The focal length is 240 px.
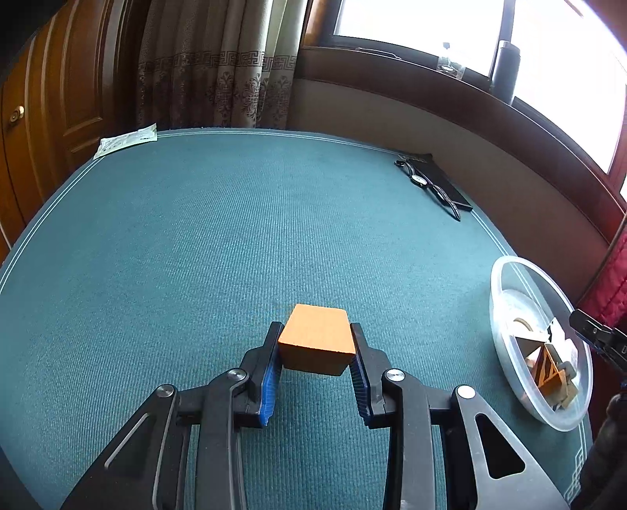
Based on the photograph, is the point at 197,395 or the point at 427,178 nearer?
the point at 197,395

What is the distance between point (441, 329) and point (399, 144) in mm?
530

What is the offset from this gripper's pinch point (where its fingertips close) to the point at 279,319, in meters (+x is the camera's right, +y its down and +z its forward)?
(-0.023, 0.003, 0.033)

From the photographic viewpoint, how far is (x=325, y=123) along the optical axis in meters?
0.615

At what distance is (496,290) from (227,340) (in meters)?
0.229

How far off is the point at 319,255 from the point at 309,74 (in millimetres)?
639

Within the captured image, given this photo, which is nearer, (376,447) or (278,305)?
(376,447)

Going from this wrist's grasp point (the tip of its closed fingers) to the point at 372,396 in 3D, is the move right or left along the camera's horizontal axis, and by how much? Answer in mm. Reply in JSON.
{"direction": "right", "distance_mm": 19}

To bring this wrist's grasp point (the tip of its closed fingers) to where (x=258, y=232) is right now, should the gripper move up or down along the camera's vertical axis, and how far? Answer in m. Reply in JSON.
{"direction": "up", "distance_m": 0.066}

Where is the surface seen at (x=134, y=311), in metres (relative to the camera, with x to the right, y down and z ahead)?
(-0.132, 0.034, 0.140)

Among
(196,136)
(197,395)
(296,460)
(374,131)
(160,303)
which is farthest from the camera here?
(374,131)

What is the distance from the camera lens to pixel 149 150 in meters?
0.321

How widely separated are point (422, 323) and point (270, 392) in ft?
0.486

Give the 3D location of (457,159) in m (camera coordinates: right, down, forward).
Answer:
(0.356, -0.264, 0.479)

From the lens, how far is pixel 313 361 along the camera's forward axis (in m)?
0.095

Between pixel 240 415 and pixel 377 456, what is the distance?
10.1 cm

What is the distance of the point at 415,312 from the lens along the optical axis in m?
0.188

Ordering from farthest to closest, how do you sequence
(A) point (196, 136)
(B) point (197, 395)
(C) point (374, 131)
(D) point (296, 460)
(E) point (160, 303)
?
(C) point (374, 131) > (A) point (196, 136) > (E) point (160, 303) > (D) point (296, 460) > (B) point (197, 395)

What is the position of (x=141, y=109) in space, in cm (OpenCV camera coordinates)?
(-62.3, -56.6, 56.4)

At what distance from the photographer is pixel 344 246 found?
0.229m

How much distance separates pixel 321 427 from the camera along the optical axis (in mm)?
117

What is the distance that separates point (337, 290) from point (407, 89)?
56.2 centimetres

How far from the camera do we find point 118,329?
0.127 meters

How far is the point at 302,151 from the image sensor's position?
0.380m

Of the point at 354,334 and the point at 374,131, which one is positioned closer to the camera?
the point at 354,334

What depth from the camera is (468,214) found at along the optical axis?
1.153 ft

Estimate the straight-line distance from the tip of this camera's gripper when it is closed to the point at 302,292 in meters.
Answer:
0.056
